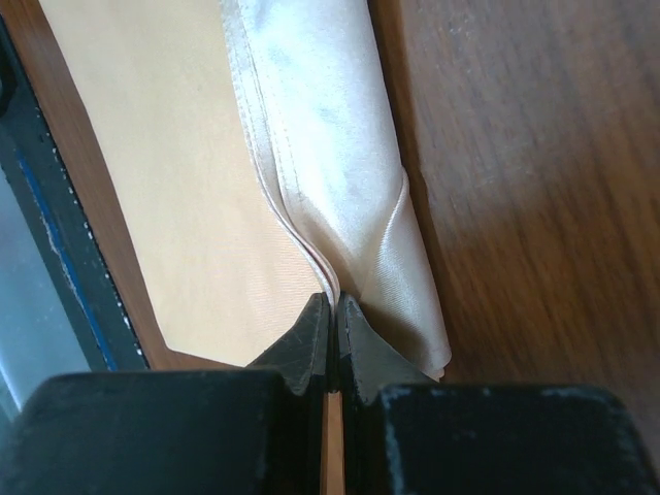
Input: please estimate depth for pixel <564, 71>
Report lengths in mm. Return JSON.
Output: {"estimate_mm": 95}
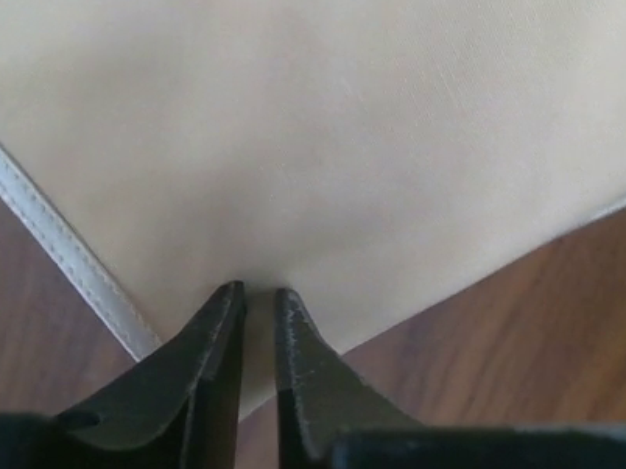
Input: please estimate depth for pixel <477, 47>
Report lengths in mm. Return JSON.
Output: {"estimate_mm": 130}
